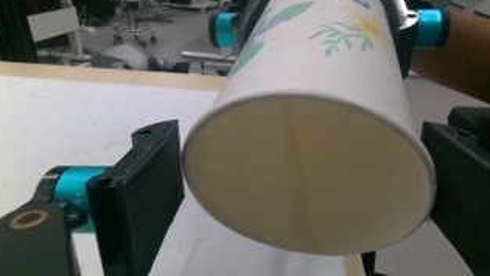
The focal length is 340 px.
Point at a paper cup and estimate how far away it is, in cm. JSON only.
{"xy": [308, 167], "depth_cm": 9.3}
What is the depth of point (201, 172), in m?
0.088
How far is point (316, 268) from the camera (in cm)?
21.7
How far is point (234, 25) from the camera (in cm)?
14.0
